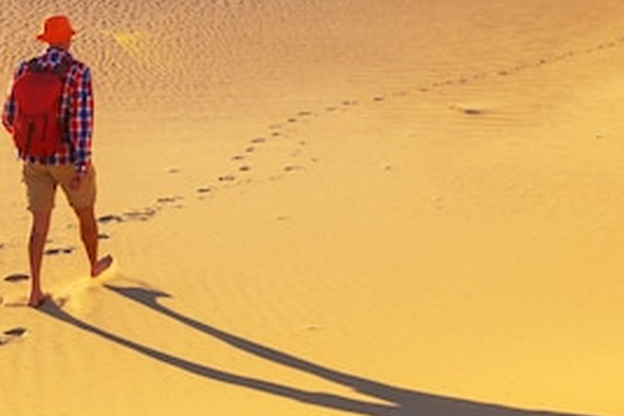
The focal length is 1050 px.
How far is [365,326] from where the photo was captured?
20.7 feet

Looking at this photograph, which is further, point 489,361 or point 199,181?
point 199,181

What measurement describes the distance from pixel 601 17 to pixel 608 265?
12.0 m

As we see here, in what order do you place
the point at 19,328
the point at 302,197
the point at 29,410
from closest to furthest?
the point at 29,410
the point at 19,328
the point at 302,197

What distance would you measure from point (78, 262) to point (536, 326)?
11.1ft

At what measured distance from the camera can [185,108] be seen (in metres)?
13.1

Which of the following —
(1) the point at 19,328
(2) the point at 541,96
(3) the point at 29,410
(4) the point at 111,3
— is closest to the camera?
(3) the point at 29,410

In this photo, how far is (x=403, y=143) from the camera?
11.0m

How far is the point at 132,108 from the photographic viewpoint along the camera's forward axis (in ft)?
43.0

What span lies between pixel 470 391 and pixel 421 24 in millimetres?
13479

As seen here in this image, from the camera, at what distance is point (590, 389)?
4.97m

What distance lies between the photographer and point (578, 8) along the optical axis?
62.1 feet

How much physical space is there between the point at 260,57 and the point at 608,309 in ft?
33.6

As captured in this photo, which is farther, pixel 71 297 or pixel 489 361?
pixel 71 297

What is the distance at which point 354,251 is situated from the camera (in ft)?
25.3

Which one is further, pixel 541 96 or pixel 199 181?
pixel 541 96

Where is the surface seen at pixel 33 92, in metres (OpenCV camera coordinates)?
(-1.65, -0.69, 6.32)

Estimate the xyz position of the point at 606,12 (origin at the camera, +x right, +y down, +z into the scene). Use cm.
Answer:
(526, -348, 1845)

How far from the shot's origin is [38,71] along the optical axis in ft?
20.9

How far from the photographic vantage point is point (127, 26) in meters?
17.4

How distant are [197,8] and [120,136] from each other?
745 cm

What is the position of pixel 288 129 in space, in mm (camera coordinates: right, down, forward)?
(-260, -883, 11832)

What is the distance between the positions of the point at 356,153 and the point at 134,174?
222 centimetres
